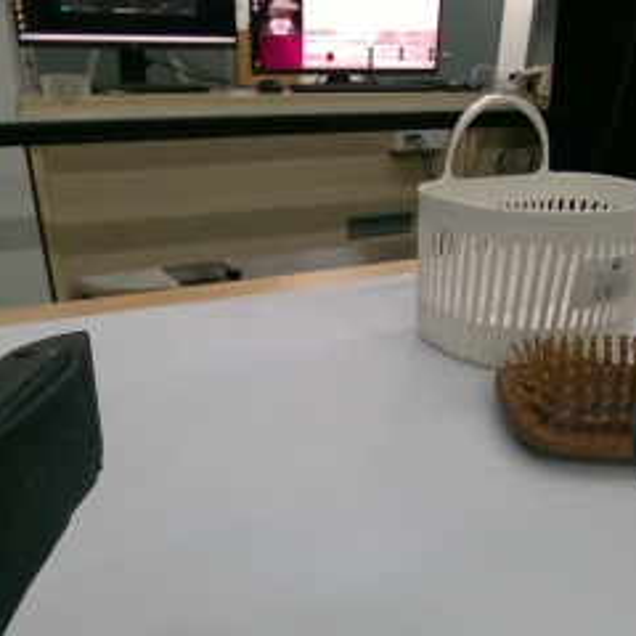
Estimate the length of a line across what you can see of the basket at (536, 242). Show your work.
True size: about 15.2 cm
Opposite edges: (419, 187), (633, 314)
Size in the image = sqrt((633 - 419)^2 + (314 - 187)^2) = 249 px
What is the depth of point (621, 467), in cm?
26.4
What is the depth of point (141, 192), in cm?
141.0
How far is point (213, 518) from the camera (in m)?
0.23
